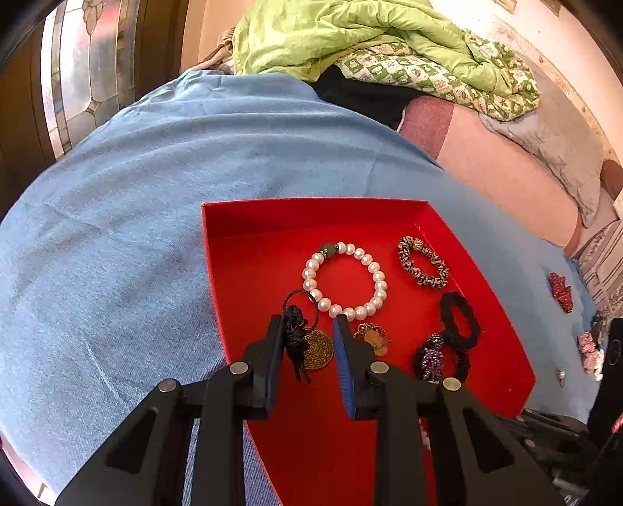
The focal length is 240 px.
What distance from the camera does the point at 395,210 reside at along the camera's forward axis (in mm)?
236

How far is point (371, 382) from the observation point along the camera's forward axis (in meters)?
0.073

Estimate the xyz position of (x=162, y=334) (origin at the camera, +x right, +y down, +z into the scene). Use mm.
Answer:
(-90, 45, 122)

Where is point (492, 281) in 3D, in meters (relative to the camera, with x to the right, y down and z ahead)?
(0.247, 0.029, 0.253)

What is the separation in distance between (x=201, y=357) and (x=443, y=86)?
653 mm

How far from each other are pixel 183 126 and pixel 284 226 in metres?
0.217

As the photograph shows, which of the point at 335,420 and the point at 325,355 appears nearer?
the point at 335,420

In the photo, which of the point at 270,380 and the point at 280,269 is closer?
the point at 270,380

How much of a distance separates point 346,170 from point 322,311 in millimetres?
217

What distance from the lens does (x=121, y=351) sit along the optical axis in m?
0.105

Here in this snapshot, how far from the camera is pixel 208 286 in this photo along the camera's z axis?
0.152 m

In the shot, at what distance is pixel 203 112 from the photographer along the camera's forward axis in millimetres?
296

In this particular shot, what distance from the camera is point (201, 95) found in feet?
1.165

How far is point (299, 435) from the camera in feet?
0.354

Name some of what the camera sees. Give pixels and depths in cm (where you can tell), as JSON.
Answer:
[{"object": "white pearl bracelet", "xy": [376, 273]}, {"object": "blue cloth", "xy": [136, 195], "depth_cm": 17.6}, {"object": "round gold pendant", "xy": [317, 348], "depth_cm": 14.1}, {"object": "black-and-cream patterned scrunchie", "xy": [423, 269], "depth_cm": 21.9}, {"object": "shallow red tray", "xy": [273, 218], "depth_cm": 18.3}, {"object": "small gold charm", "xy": [372, 338]}]

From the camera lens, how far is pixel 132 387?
0.096m

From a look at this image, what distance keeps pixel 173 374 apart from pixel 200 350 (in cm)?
2.3

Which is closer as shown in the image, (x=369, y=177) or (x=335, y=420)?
(x=335, y=420)
